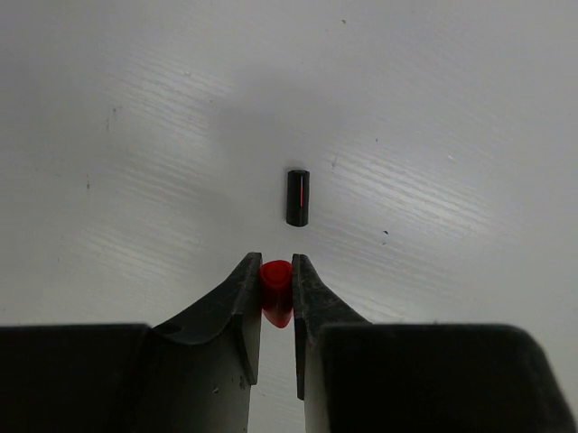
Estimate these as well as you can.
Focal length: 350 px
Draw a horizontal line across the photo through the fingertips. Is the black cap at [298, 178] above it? yes
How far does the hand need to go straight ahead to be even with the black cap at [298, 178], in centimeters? 5.8 centimeters
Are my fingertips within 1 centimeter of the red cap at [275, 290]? no
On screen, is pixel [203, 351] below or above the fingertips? below
